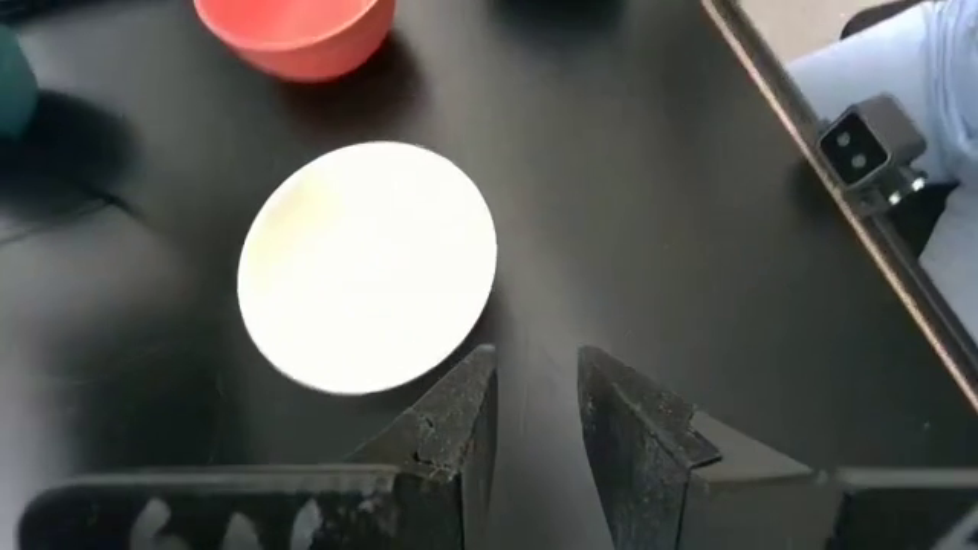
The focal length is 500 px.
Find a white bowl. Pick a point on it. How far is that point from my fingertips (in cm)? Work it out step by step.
Where the fingertips would meet: pixel (539, 367), depth ≈ 11.0 cm
White bowl: pixel (367, 268), depth ≈ 29.9 cm
Forward = object depth - fingertip depth = 29.9 - 11.0 = 18.9 cm
Right of the fingertips ≈ -8.6 cm
Down from the fingertips ≈ -2.6 cm
Distance = √(forward² + right² + down²) = √(18.9² + (-8.6)² + (-2.6)²) = 20.9 cm
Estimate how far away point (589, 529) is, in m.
0.30
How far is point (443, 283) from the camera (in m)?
0.28
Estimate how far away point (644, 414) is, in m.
0.07
